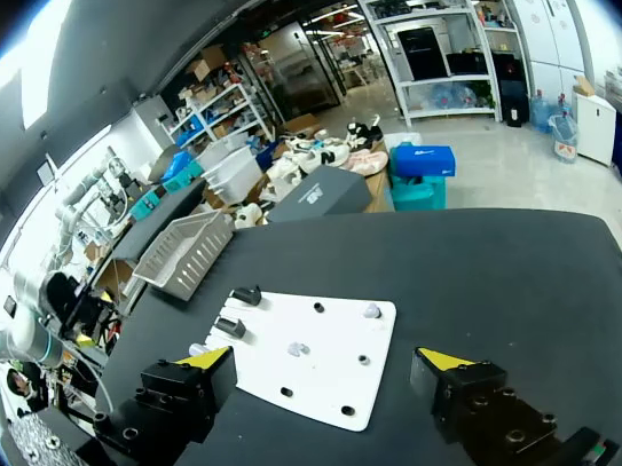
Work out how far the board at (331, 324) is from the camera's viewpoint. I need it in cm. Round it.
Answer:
About 29 cm from the camera.
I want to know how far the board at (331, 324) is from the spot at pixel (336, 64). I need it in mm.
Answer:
Just about 5603 mm.
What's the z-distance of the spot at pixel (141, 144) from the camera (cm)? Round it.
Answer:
Estimated at 382 cm.
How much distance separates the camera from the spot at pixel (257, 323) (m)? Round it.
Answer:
0.34 m, roughly.
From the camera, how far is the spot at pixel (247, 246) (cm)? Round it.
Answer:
About 54 cm from the camera.
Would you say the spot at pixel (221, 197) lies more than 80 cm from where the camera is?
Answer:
yes
